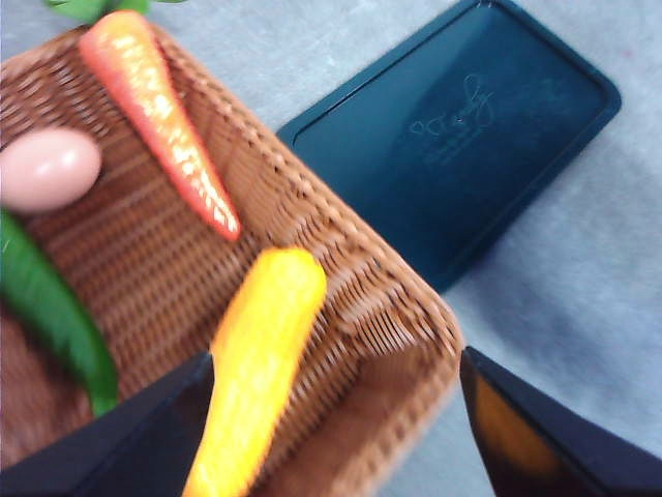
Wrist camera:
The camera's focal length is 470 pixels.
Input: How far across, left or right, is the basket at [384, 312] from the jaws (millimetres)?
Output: 25 millimetres to the right
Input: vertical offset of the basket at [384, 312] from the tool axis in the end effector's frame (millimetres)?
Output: 55 millimetres down
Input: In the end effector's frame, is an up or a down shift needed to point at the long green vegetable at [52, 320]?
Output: down
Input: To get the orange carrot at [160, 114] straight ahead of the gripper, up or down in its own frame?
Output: up
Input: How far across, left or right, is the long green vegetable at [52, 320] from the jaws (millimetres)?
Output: 148 millimetres to the left
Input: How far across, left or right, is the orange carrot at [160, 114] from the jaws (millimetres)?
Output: 104 millimetres to the left
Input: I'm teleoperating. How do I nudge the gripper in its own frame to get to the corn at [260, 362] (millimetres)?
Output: 40 millimetres to the left, 62 millimetres down, 92 millimetres forward
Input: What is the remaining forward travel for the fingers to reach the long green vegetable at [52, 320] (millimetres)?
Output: approx. 110 millimetres
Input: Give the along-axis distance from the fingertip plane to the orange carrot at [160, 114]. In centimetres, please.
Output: approx. 18 centimetres
